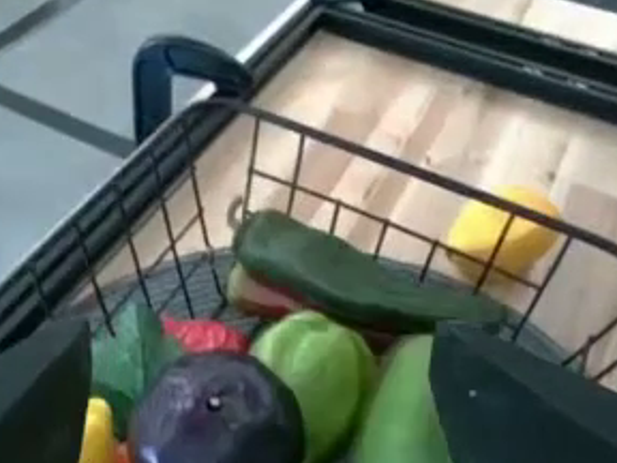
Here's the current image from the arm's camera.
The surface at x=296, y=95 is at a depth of 57 centimeters.
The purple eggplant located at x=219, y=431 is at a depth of 24 centimeters.
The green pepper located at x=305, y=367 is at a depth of 30 centimeters.
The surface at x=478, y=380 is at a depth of 10 centimeters.
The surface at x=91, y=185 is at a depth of 166 centimeters.
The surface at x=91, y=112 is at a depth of 186 centimeters.
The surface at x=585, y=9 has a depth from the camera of 70 centimeters.
